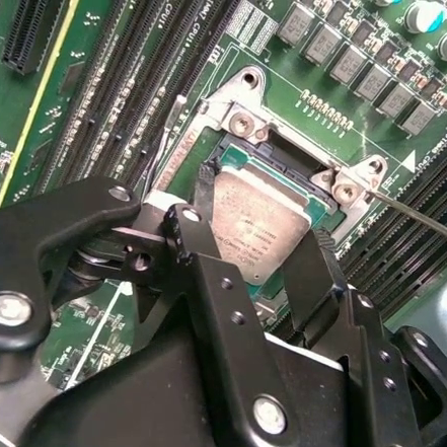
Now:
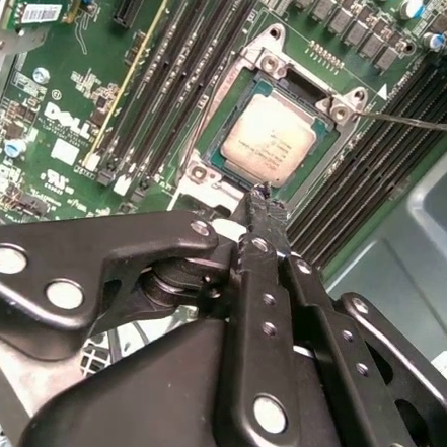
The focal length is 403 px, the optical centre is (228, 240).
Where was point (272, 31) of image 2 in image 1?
[246, 77]
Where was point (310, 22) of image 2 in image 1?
[303, 64]
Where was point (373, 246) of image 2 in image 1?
hidden
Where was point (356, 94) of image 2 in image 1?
[370, 164]
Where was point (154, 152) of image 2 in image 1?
hidden
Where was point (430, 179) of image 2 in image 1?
out of view
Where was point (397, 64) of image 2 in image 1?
[433, 125]
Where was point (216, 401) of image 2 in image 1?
on the gripper
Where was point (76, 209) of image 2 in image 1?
out of view
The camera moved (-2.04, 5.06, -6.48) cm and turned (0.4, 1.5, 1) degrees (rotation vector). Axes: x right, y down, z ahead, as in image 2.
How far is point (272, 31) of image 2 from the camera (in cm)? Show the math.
In image 1: (246, 77)
Lens distortion: small
Without the rotation = (246, 77) rotated by (-0.4, -1.5, -1) degrees = (233, 80)
Disparity in y = 80 − 31 = 49 px
Pixels from centre = 80 − 240 = -160 px
Depth = (focal length × move down − pixels from centre × move ahead) ÷ disparity = (403 × 5.06 − (-160) × (-6.48)) ÷ 49 = (2039.18 − 1036.8) ÷ 49 = 1002.38 ÷ 49 = 20.5 cm
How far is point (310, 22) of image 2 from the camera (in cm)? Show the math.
In image 1: (303, 64)
Lens distortion: small
Without the rotation = (303, 64) rotated by (-0.4, -1.5, -1) degrees = (289, 67)
Disparity in y = 67 − 22 = 45 px
Pixels from centre = 67 − 240 = -173 px
Depth = (focal length × move down − pixels from centre × move ahead) ÷ disparity = (403 × 5.06 − (-173) × (-6.48)) ÷ 45 = (2039.18 − 1121.04) ÷ 45 = 918.14 ÷ 45 = 20.4 cm
